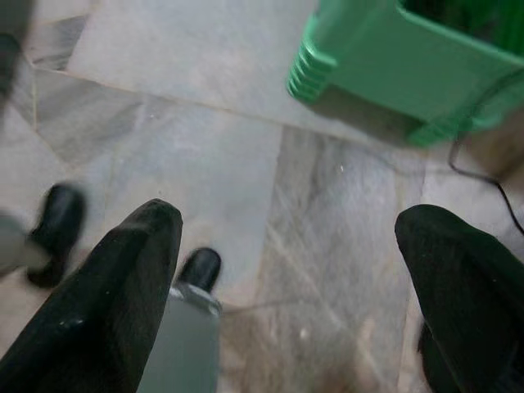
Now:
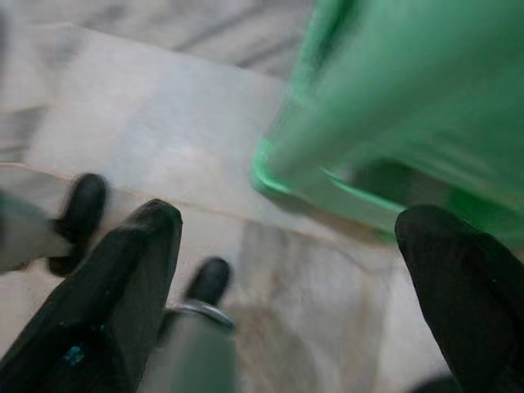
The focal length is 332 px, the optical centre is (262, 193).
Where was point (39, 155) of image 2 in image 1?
[80, 62]
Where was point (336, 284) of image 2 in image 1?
[371, 186]
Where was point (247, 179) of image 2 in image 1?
[284, 86]
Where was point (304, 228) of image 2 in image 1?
[339, 133]
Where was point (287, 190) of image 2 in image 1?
[336, 65]
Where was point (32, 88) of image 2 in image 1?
out of view
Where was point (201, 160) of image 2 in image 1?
[238, 67]
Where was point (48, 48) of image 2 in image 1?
out of view
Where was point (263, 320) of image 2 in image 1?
[303, 221]
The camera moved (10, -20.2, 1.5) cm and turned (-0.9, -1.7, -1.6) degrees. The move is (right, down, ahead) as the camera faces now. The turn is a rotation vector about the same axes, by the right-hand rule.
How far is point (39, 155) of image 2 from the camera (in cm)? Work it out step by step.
Same point in image 1: (80, 62)
Lens distortion: small
Without the rotation = (80, 62) rotated by (0.9, 1.7, 1.6) degrees = (95, 53)
Disparity in y = 53 − 155 = -102 px
Pixels from centre = 53 − 193 = -140 px
Depth = (focal length × move down − pixels from centre × move ahead) / disparity = (332 × (-20.2) − (-140) × 1.5) / (-102) = (-6706.4 − (-210)) / (-102) = -6496.4 / (-102) = 63.7 cm
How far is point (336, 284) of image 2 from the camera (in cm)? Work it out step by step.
Same point in image 1: (371, 186)
Lens distortion: small
Without the rotation = (371, 186) rotated by (0.9, 1.7, 1.6) degrees = (382, 184)
Disparity in y = 184 − 284 = -100 px
Pixels from centre = 184 − 193 = -9 px
Depth = (focal length × move down − pixels from centre × move ahead) / disparity = (332 × (-20.2) − (-9) × 1.5) / (-100) = (-6706.4 − (-13.5)) / (-100) = -6692.9 / (-100) = 66.9 cm
